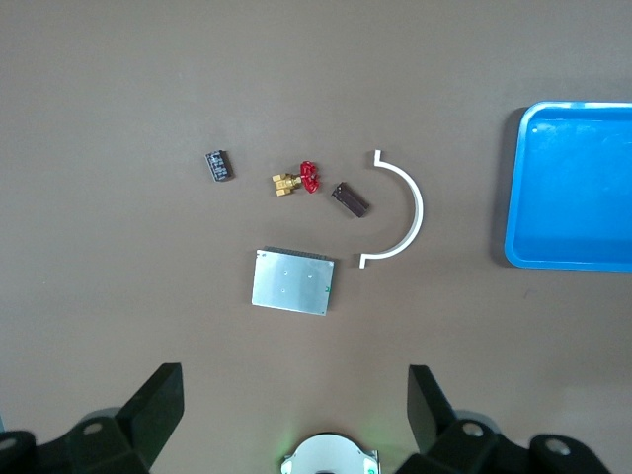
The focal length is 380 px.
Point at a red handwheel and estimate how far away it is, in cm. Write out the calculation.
Location: (310, 182)
Endpoints: (307, 161), (312, 193)
Span in pixels = √((312 − 307)² + (193 − 161)²) = 32 px
Physical span ≈ 5.2 cm
Depth = focal length × physical span / span in pixels = 380 × 5.2 / 32 = 61.8 cm
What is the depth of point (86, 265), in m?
0.700
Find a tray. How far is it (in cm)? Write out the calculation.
Location: (569, 221)
Endpoints: (568, 102), (568, 269)
Span in pixels = 269 − 102 = 167 px
Physical span ≈ 26.4 cm
Depth = focal length × physical span / span in pixels = 380 × 26.4 / 167 = 60.1 cm
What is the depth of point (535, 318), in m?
0.677
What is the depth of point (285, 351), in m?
0.715
